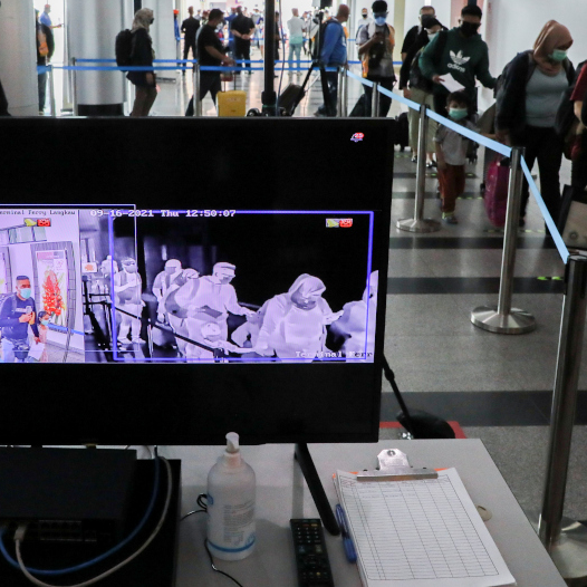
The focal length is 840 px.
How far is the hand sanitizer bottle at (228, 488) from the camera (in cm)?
134.3
